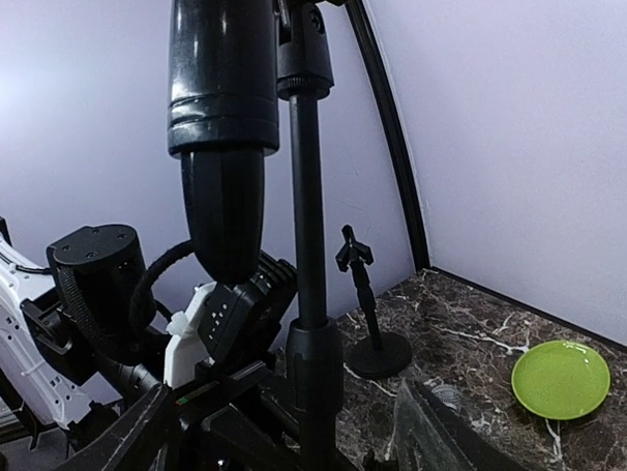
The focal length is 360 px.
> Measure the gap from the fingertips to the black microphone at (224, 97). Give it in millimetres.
86 mm.
